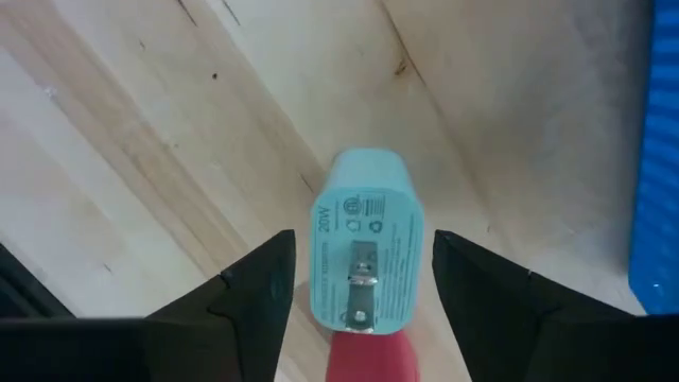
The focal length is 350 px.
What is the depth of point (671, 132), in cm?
9.4
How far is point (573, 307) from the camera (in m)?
0.060
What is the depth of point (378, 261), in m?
0.085
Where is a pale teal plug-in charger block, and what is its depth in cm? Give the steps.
Pixel: (366, 211)
Edge pixels: (311, 238), (421, 243)
Apparent size = sqrt((421 - 311)**2 + (243 - 238)**2) = 110 px
Actual size ~ 2.7 cm
Distance = focal length * actual size / apparent size = 350 * 2.7 / 110 = 8.6 cm
